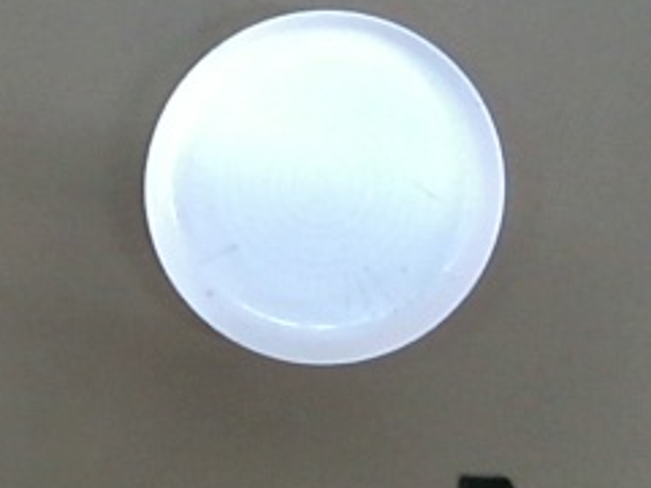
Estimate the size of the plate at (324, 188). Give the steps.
True size ≈ 18.6 cm
Edge pixels: (200, 313), (451, 62)
Apparent size = √((451 - 200)² + (313 - 62)²) = 355 px
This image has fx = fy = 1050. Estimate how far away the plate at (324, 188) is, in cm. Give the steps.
Depth = focal length × true size / apparent size = 1050 × 18.6 / 355 = 55.0 cm
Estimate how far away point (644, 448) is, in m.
0.574
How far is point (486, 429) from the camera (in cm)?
57.4
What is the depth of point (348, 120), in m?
0.550
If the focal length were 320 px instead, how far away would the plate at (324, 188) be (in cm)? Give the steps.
Depth = focal length × true size / apparent size = 320 × 18.6 / 355 = 16.8 cm
